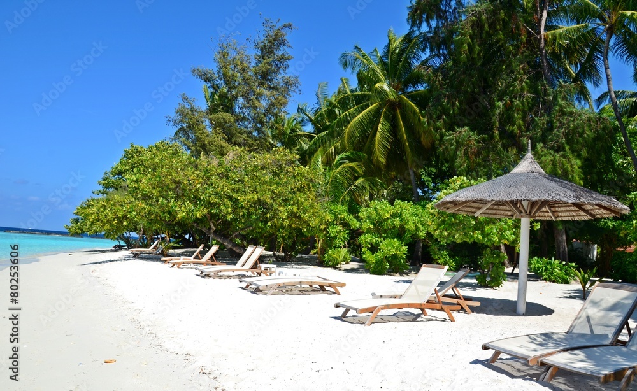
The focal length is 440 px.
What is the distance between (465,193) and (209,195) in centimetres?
1050

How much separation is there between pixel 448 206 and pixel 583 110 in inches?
412

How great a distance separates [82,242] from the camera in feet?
209

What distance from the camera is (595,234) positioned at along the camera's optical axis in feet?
56.2

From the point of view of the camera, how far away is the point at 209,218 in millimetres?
17125

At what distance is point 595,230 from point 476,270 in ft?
15.2

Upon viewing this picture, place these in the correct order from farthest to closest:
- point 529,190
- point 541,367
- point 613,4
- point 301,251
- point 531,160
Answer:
point 301,251, point 613,4, point 531,160, point 529,190, point 541,367

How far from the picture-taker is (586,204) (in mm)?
7363

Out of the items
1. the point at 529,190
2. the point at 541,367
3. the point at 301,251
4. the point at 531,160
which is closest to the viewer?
the point at 541,367

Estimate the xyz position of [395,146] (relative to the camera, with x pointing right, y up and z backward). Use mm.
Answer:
(3892, 2503, -22453)

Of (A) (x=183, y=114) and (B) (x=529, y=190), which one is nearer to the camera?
(B) (x=529, y=190)

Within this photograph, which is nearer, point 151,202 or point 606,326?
point 606,326

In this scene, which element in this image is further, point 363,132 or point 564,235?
point 363,132

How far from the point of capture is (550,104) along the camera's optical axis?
1661cm

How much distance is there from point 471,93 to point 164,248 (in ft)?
52.7

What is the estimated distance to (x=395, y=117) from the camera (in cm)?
2117

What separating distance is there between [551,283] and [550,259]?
11.8 ft

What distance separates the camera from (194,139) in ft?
99.9

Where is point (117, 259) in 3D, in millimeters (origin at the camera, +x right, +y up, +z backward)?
(-9572, -3049, -21094)

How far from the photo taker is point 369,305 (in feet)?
23.0

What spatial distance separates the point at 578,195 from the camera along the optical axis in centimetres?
692

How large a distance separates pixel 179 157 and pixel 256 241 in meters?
5.19

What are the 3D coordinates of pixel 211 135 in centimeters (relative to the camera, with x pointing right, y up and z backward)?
(-696, 393, -2889)
